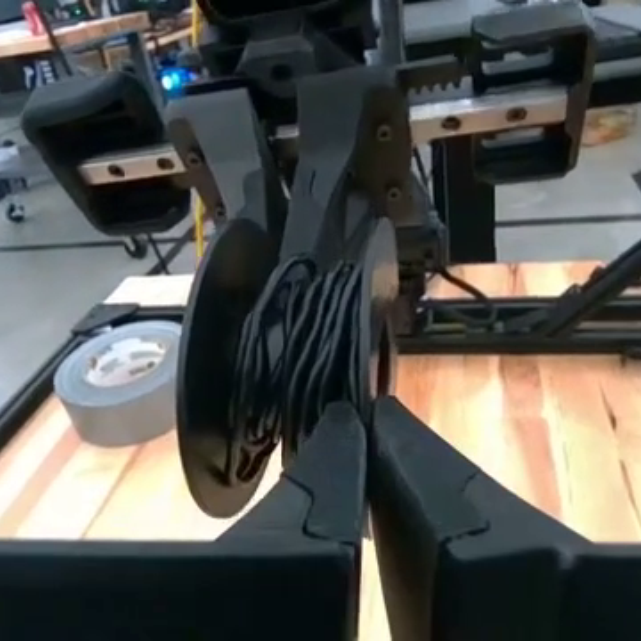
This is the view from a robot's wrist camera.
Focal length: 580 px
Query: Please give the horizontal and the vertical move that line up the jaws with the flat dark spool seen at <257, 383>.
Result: Left: 2.2 cm; up: 0.4 cm
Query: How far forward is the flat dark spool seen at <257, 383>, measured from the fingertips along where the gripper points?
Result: Approximately 0.9 cm
